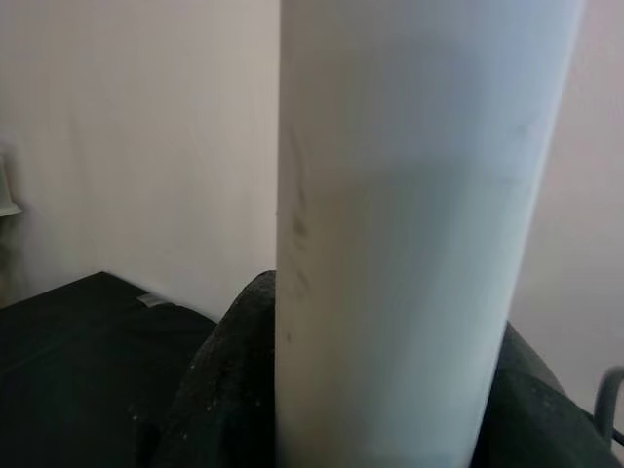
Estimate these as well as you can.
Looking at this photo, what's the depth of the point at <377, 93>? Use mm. 48 mm
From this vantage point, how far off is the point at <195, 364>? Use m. 0.065 m
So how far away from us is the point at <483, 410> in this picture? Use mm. 63 mm
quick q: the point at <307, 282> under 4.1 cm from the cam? nope
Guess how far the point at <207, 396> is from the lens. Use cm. 6.0 cm
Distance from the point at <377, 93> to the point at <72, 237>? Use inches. 36.6 in
